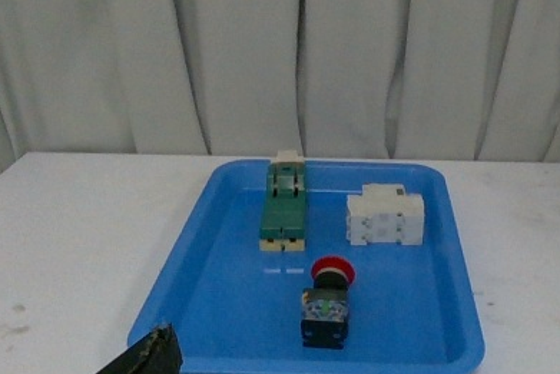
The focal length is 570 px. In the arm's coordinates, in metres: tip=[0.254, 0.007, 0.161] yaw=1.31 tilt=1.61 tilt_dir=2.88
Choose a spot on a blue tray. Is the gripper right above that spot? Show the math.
Blue tray: pixel (219, 334)
Where the gripper would land: below the picture
Offset right in the picture ≈ -0.110 m
Offset up in the picture ≈ 0.293 m
Picture right, in the arm's axes = (cos(yaw), sin(yaw)) = (cos(1.31), sin(1.31)) = (0.258, 0.966)
Picture up, in the arm's axes = (-sin(yaw), cos(yaw)) = (-0.966, 0.258)
Move = offset right × picture right + offset up × picture up = -0.110 × (0.258, 0.966) + 0.293 × (-0.966, 0.258) = (-0.311, -0.031) m
New position = tip + move = (0.254, 0.007) + (-0.311, -0.031) = (-0.057, -0.024) m
Distance to move = √((-0.311)² + (-0.031)²) = 0.313 m
Lined up (within 0.02 m)? 0.313 ≥ 0.02, so no
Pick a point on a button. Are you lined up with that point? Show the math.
Button: pixel (325, 305)
Where the gripper would land: below the picture
Offset right in the picture ≈ -0.022 m
Offset up in the picture ≈ 0.293 m
Picture right, in the arm's axes = (cos(yaw), sin(yaw)) = (cos(1.31), sin(1.31)) = (0.258, 0.966)
Picture up, in the arm's axes = (-sin(yaw), cos(yaw)) = (-0.966, 0.258)
Move = offset right × picture right + offset up × picture up = -0.022 × (0.258, 0.966) + 0.293 × (-0.966, 0.258) = (-0.289, 0.054) m
New position = tip + move = (0.254, 0.007) + (-0.289, 0.054) = (-0.035, 0.061) m
Distance to move = √((-0.289)² + 0.054²) = 0.294 m
Lined up (within 0.02 m)? 0.294 ≥ 0.02, so no
